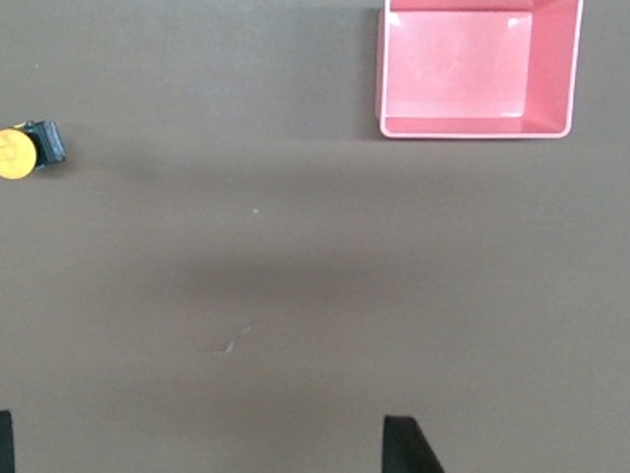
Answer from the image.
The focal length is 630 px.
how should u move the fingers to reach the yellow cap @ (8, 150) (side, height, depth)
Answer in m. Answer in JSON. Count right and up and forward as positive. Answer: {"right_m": -0.17, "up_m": 0.06, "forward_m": 0.33}
